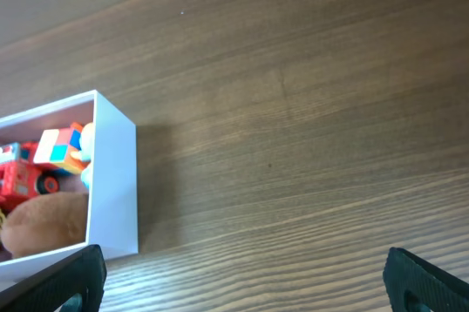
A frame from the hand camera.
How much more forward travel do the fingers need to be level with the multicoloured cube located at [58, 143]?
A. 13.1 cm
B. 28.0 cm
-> B. 28.0 cm
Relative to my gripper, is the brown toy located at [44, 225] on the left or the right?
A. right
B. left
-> B. left
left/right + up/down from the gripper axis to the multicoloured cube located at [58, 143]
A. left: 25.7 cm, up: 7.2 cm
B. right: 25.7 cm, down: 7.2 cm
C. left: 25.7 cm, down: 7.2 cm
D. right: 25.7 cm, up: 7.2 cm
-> C. left: 25.7 cm, down: 7.2 cm
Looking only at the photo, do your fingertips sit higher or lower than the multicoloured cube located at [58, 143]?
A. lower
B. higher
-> A. lower
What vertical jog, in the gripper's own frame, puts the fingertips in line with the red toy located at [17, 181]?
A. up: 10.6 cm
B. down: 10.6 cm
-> B. down: 10.6 cm
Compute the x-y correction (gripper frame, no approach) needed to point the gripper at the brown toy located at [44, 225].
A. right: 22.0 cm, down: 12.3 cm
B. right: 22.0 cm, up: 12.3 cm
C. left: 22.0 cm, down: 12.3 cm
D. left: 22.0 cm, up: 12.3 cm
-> C. left: 22.0 cm, down: 12.3 cm
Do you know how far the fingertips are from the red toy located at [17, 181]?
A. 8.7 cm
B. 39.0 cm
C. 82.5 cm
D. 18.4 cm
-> B. 39.0 cm
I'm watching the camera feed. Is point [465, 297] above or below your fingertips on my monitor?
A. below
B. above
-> A. below
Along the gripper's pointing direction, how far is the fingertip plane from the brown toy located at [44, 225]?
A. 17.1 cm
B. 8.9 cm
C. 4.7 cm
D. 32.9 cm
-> A. 17.1 cm
